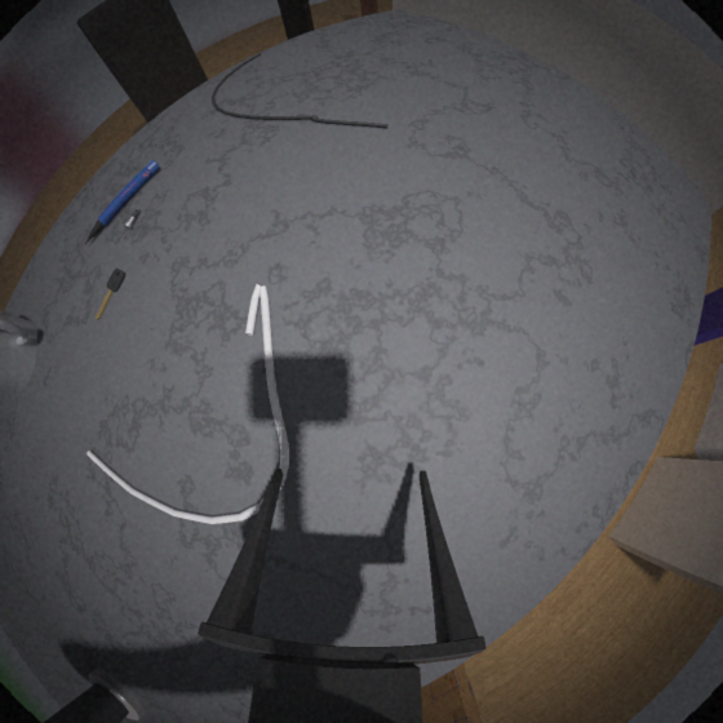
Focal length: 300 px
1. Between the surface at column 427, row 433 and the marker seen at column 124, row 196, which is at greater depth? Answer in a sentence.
Comparing the surface at column 427, row 433 with the marker seen at column 124, row 196, the object at greater depth is the marker seen at column 124, row 196.
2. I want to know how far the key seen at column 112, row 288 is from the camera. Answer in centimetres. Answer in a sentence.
The estimated depth of the key seen at column 112, row 288 from the camera is 19.9 cm.
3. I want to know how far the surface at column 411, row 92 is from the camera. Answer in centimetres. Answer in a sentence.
From the lens, the surface at column 411, row 92 is about 22.4 cm away.
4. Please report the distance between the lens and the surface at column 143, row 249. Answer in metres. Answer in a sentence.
The surface at column 143, row 249 is at a depth of 0.207 m.
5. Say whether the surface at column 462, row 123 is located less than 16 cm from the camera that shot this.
No.
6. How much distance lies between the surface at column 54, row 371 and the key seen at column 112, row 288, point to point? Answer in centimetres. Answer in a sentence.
Measured point to point, the surface at column 54, row 371 and the key seen at column 112, row 288 are 12.2 cm apart.
